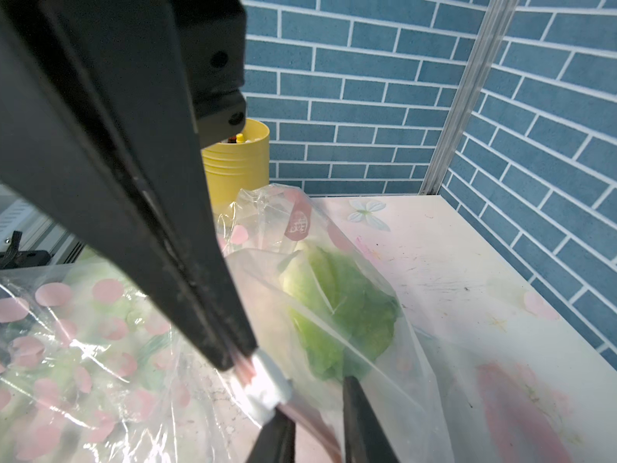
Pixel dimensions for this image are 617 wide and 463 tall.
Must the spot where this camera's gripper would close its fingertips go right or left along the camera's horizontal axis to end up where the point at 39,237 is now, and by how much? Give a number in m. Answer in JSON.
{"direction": "left", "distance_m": 0.399}

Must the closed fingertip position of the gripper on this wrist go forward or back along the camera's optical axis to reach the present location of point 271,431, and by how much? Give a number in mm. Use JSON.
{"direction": "back", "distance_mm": 26}

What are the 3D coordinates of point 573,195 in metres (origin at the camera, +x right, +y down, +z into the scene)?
(0.396, -0.050, 0.381)

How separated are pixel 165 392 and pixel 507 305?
479mm

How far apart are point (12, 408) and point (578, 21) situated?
2.628ft

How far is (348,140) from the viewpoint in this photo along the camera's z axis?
58.1 cm

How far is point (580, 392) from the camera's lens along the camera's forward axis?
0.300m

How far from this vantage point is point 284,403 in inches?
3.07

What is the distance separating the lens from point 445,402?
0.918 ft

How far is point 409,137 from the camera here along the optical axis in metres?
0.600

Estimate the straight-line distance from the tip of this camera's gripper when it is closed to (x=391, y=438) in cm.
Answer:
21.4

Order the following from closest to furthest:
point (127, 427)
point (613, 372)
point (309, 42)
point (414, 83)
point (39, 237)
point (127, 427)
point (613, 372)
point (39, 237)
point (309, 42)
point (414, 83)

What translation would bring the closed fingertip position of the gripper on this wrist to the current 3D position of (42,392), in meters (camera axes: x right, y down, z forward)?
(-0.259, 0.091, 0.158)

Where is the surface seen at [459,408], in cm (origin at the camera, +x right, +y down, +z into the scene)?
(16.6, 18.1, 27.6)

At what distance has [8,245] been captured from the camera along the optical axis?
0.357m

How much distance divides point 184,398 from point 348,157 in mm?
517

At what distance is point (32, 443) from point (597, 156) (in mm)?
702

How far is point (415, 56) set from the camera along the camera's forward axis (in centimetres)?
50.6

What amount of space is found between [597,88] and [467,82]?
8.71 inches

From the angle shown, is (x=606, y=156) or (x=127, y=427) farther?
(x=606, y=156)

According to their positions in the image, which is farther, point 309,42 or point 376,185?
point 376,185

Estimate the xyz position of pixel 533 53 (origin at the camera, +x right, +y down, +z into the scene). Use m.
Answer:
(0.374, -0.276, 0.434)

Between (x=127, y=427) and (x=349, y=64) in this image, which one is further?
(x=349, y=64)

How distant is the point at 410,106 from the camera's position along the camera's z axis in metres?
0.560

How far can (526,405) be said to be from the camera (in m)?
0.285

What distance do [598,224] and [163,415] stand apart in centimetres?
57.8

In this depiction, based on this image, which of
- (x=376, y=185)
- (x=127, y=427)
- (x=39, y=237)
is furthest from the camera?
(x=376, y=185)
